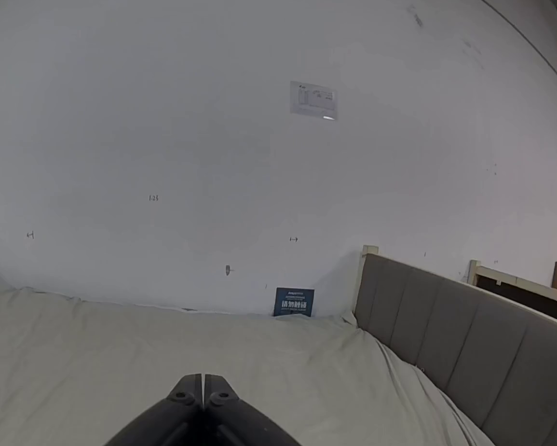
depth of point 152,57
Point 152,57 sits about 40.7 inches away.
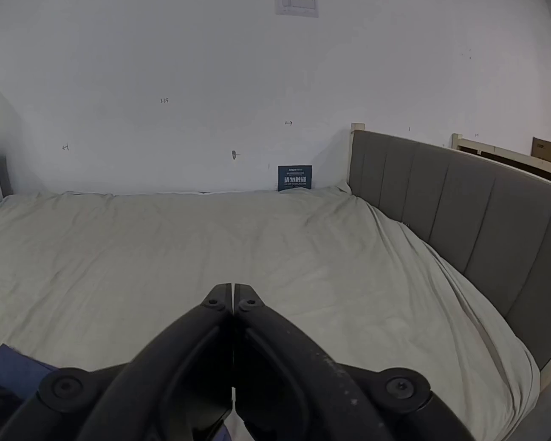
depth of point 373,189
Point 373,189 sits about 36.9 inches away.
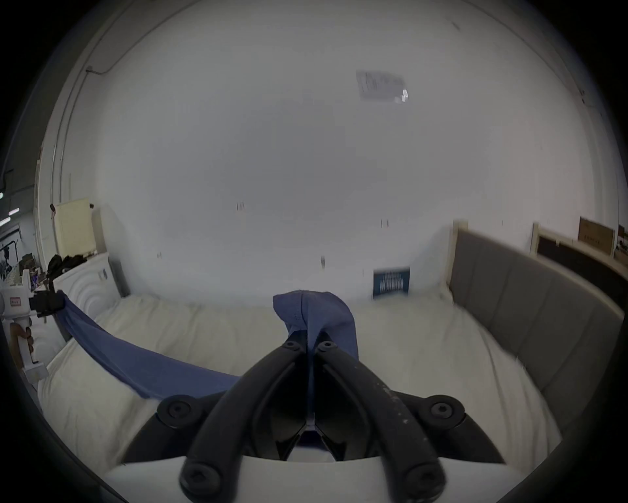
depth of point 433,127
Point 433,127 sits about 23.5 inches away.
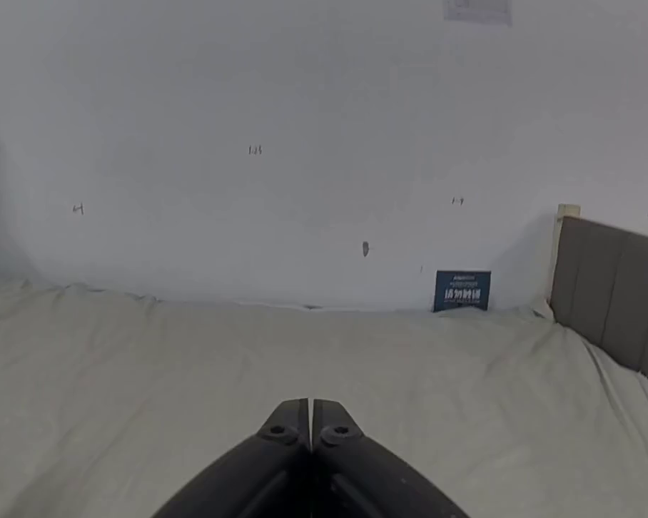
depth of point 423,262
Point 423,262 sits about 47.9 inches away.
